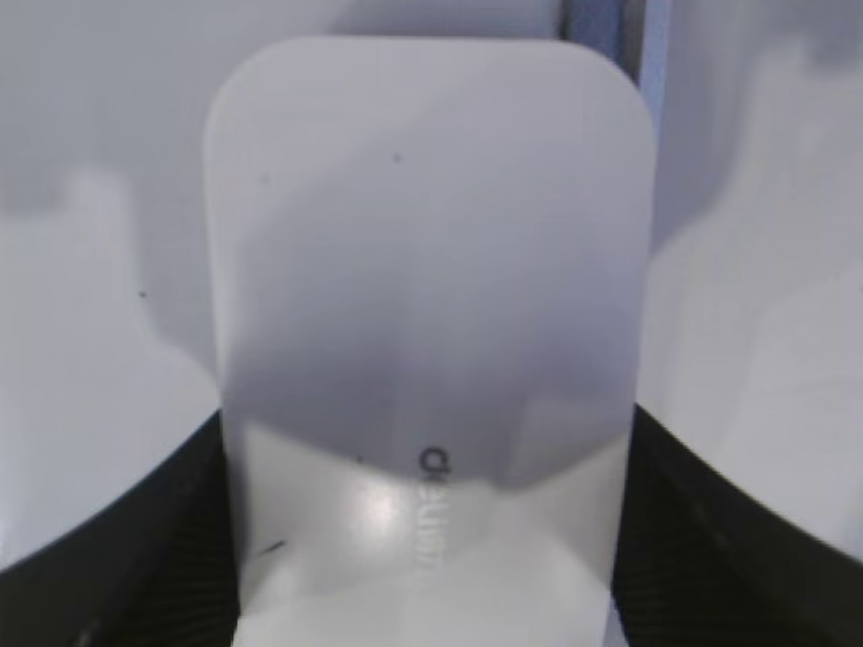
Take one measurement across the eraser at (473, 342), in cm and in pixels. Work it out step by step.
Real span ≈ 5.9 cm
Edge pixels: (217, 342), (638, 342)
Apparent span = 638 - 217 = 421 px
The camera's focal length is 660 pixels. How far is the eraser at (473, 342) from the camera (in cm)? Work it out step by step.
Distance from the camera = focal length * real span / apparent span = 660 * 5.9 / 421 = 9.2 cm
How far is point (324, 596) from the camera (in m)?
0.104
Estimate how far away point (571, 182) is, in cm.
9.0
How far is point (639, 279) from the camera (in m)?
0.093
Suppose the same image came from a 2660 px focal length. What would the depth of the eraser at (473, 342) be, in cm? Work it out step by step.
Distance from the camera = focal length * real span / apparent span = 2660 * 5.9 / 421 = 37.3 cm
